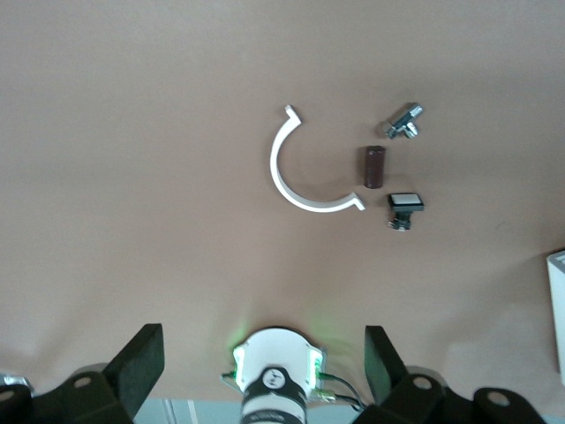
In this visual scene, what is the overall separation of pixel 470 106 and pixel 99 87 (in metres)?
0.55

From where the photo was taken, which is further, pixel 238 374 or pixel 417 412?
pixel 238 374

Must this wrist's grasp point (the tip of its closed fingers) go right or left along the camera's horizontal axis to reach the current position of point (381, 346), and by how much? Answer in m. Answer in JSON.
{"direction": "right", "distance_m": 0.047}

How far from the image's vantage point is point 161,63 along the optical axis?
482 mm

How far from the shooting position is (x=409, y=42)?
460mm

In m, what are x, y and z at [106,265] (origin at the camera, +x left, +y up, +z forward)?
(0.343, -0.095, 0.651)

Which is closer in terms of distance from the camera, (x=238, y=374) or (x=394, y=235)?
(x=394, y=235)

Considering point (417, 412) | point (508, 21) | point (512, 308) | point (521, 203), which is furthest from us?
point (512, 308)

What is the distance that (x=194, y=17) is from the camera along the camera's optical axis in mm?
453

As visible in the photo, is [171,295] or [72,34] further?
[171,295]

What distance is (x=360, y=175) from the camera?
54.9 cm

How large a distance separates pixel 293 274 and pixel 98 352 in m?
0.49

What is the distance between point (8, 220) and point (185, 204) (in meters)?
0.33

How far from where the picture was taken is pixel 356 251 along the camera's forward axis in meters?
0.62

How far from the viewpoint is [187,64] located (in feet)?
1.58

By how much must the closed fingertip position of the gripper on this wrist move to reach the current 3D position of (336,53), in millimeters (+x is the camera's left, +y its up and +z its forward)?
(-81, 286, 304)

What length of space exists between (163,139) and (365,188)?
331 millimetres

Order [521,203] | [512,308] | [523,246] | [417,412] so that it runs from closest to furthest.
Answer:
[417,412] < [521,203] < [523,246] < [512,308]

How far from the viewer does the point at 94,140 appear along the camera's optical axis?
0.54 metres

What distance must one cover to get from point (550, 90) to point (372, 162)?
265 mm

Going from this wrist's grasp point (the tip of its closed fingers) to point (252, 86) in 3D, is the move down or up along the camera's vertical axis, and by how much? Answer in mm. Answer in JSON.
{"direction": "up", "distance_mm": 249}

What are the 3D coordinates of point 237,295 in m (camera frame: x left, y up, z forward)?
(0.095, -0.157, 0.675)

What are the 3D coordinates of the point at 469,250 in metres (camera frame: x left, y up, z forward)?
(-0.329, -0.062, 0.608)

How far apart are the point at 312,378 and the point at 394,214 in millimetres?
367

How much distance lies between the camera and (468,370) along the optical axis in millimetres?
754

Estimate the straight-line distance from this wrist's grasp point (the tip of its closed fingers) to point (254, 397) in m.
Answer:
0.51

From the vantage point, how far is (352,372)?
0.77 meters
